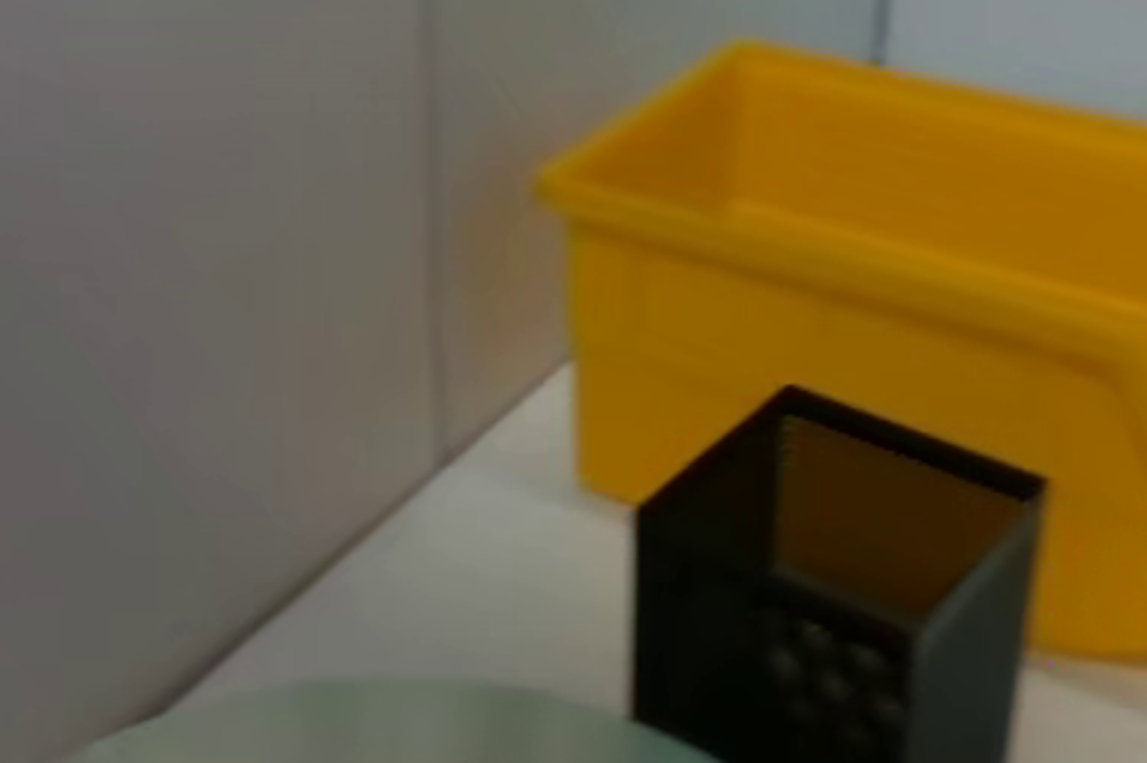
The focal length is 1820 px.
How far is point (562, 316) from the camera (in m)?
0.675
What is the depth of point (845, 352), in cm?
52.6
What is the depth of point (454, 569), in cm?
57.4
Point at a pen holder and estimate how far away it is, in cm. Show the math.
Position in the image: (836, 563)
Edges: (635, 634), (1012, 691)
Size in the image = sqrt((1012 - 635)^2 + (691 - 634)^2) = 381 px
Physical size: about 9.2 cm
Depth = focal length * physical size / size in the image = 1820 * 9.2 / 381 = 43.9 cm
